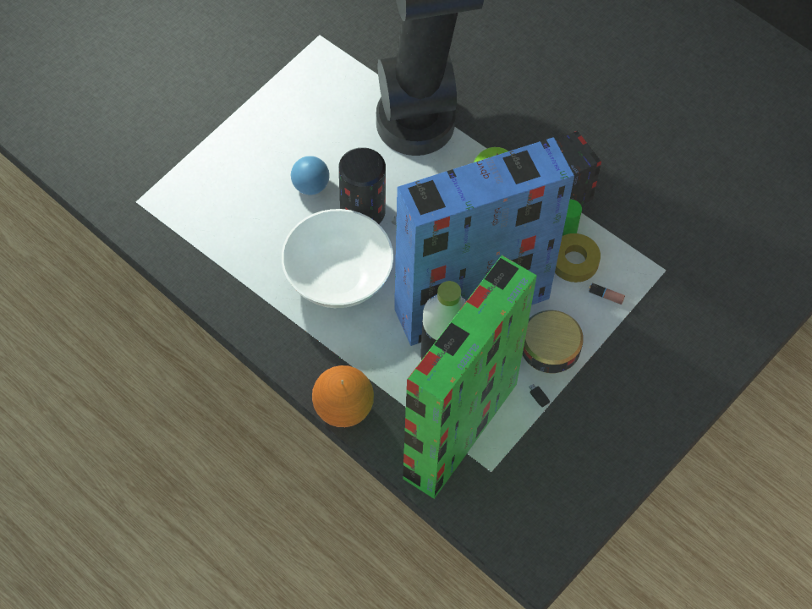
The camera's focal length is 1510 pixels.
The can near (363, 183) is roughly 0.06 m across.
In real life, the can near (363, 183) is about 0.09 m long.
The plug near (539, 395) appears at a camera distance of 2.07 m.
